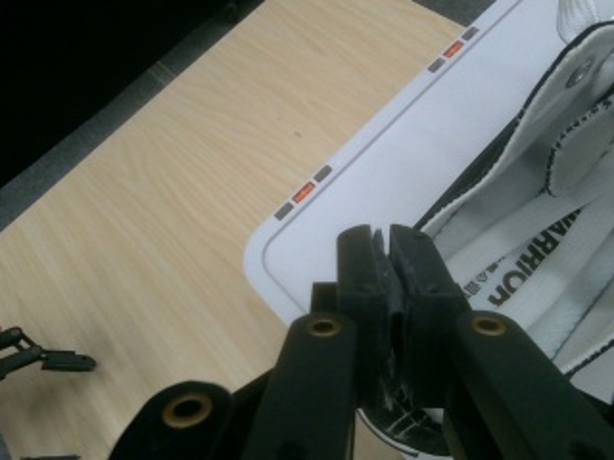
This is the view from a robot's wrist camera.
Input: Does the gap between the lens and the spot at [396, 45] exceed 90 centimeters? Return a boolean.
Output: false
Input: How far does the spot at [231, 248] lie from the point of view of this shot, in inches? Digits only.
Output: 16
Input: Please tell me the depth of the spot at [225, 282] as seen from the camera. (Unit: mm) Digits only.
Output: 393
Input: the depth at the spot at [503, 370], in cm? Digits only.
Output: 6
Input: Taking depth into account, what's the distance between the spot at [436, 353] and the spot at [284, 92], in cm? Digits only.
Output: 42
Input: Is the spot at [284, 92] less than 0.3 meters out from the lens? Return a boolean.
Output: false
